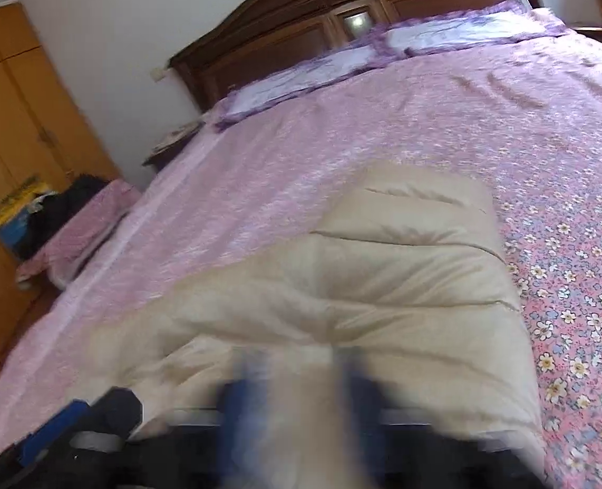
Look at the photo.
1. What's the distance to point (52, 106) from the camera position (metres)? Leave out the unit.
1.647
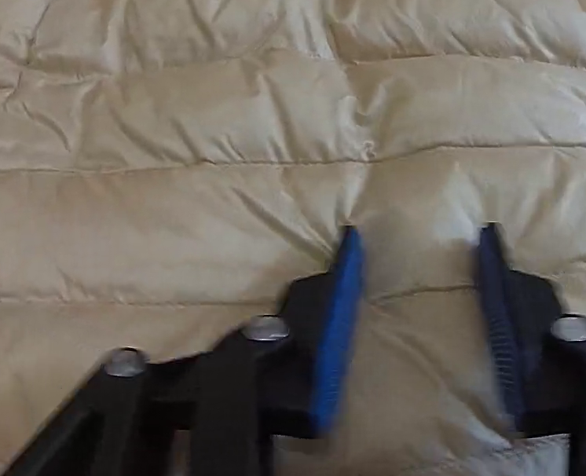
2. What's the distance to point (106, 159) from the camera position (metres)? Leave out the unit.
0.143
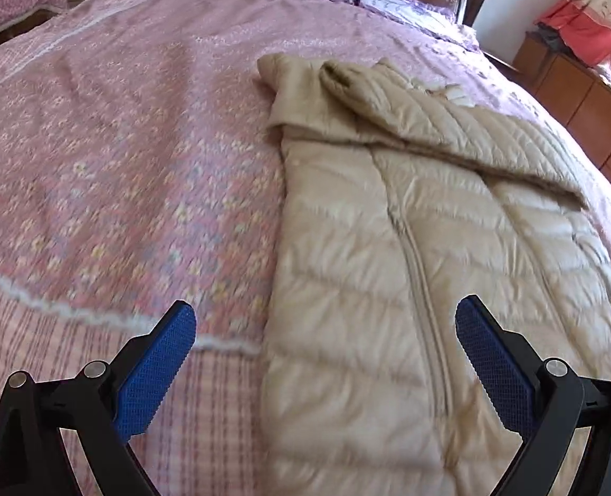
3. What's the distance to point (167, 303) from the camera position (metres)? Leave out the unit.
0.154
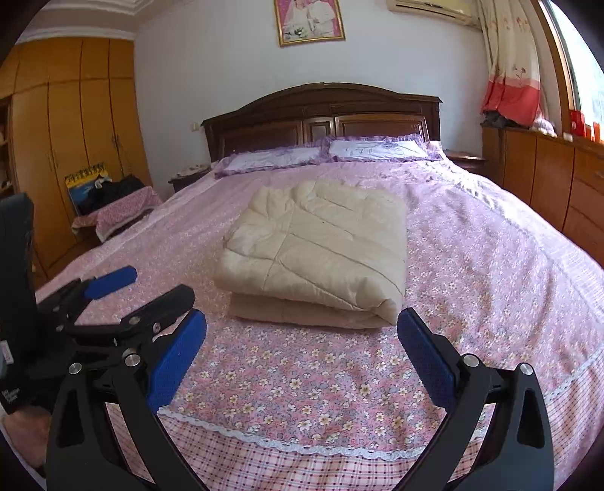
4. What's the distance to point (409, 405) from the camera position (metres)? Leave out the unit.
0.134
